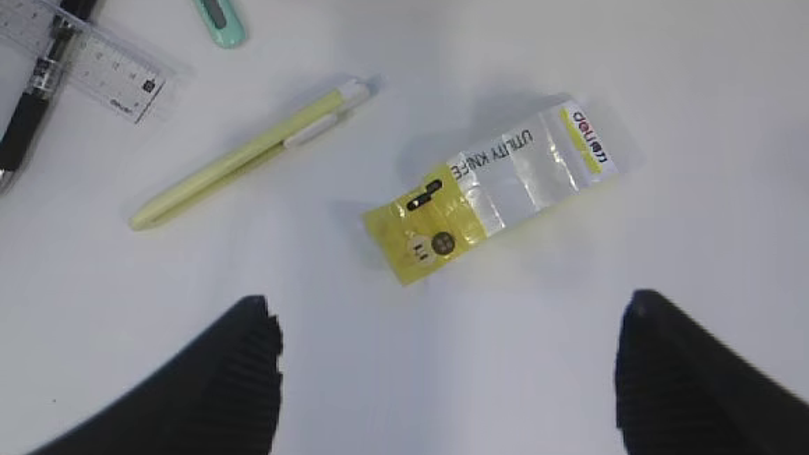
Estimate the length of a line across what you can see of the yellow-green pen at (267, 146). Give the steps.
Physical span ≈ 12.8 cm
Edge pixels: (133, 228), (368, 86)
Span in the image = sqrt((368 - 133)^2 + (228 - 86)^2) = 275 px
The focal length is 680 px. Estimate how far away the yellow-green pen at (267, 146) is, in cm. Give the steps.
Distance from the camera = focal length * physical span / span in the image = 680 * 12.8 / 275 = 31.7 cm
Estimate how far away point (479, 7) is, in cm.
34.1
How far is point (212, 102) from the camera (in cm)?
34.0
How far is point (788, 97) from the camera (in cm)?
32.7
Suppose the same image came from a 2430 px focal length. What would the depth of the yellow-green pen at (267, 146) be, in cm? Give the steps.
Distance from the camera = focal length * physical span / span in the image = 2430 * 12.8 / 275 = 113.1 cm
